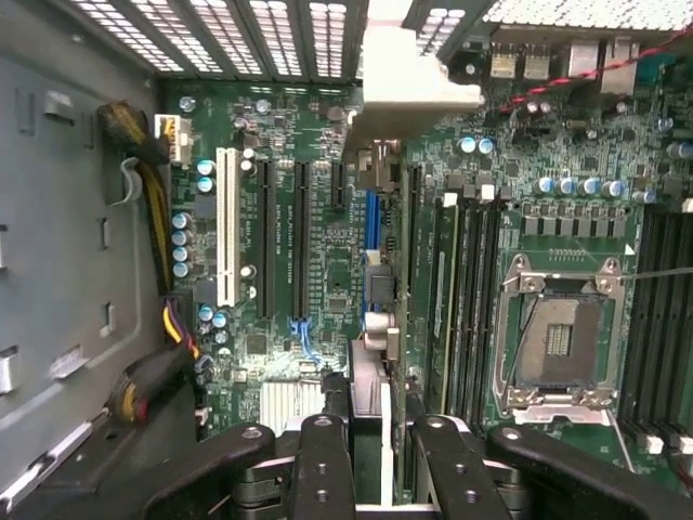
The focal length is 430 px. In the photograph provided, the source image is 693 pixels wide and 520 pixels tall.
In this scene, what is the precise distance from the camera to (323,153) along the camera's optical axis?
0.240m

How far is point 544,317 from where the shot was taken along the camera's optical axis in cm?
25.4

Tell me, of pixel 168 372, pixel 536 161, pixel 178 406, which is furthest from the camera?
pixel 536 161

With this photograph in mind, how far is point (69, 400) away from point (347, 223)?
0.509 ft

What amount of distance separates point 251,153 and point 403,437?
6.70 inches

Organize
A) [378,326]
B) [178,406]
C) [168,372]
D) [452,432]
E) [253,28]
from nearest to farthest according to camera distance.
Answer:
1. [452,432]
2. [378,326]
3. [253,28]
4. [168,372]
5. [178,406]

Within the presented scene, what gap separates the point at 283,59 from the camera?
0.647 feet

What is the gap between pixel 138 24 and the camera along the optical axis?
0.160 metres

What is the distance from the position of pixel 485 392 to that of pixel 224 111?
226 millimetres

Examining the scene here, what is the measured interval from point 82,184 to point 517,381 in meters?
0.250

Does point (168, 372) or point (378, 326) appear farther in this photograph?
point (168, 372)

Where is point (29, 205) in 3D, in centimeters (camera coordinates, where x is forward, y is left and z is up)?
(14.0, 10.5, 2.0)

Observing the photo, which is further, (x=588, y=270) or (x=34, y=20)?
(x=588, y=270)

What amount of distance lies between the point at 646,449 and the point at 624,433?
0.045 ft

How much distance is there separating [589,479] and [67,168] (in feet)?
0.620

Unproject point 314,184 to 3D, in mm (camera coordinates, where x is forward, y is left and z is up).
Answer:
(242, 17, 46)

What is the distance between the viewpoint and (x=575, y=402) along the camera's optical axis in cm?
26.0

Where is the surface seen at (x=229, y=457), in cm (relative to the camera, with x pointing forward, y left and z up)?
(9.2, 2.5, -4.2)

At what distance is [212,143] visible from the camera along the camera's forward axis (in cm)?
23.6

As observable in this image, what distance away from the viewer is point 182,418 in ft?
0.711

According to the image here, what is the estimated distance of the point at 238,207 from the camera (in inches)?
9.31

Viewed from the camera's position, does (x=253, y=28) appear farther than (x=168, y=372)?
No

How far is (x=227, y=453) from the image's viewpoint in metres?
0.093
